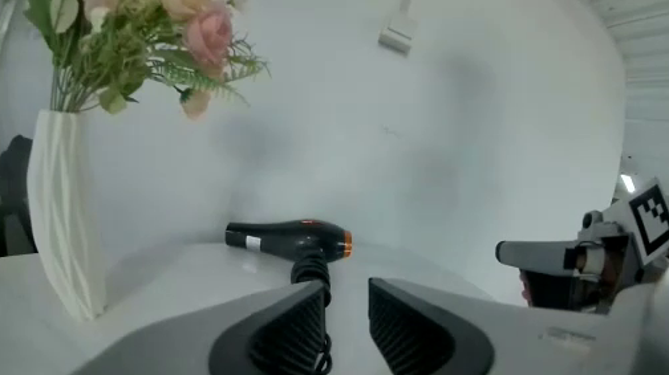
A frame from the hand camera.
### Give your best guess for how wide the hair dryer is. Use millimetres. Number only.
68

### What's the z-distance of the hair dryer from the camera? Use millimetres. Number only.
350

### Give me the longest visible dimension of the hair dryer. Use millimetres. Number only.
241

